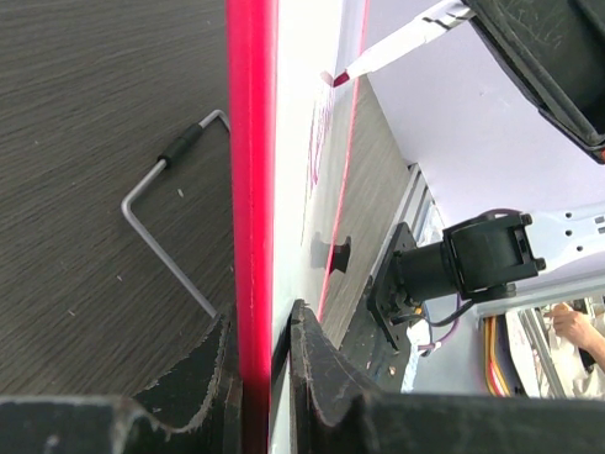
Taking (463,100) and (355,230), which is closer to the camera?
(355,230)

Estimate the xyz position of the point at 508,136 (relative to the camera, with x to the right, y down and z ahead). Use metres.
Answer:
(0.314, -0.138, 0.766)

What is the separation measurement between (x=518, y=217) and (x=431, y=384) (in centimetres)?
23.2

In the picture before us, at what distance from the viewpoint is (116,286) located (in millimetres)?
245

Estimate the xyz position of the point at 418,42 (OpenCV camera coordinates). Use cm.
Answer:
(4.1, -6.6, 17.9)

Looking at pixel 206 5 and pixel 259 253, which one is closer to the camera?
pixel 259 253

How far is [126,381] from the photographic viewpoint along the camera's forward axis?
0.759 feet

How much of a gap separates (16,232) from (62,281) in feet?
0.098

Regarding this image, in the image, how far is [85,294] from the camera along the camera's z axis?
0.749 ft

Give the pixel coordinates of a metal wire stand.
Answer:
(158, 247)

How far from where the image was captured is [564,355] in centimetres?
133.7

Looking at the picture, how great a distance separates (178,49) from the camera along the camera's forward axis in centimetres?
35.6

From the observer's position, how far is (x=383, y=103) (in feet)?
2.606

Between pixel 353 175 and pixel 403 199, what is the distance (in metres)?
0.172

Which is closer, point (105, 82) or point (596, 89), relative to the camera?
point (596, 89)

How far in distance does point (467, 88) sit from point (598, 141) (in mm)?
609

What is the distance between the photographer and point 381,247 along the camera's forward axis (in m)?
0.586

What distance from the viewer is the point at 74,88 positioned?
0.862ft
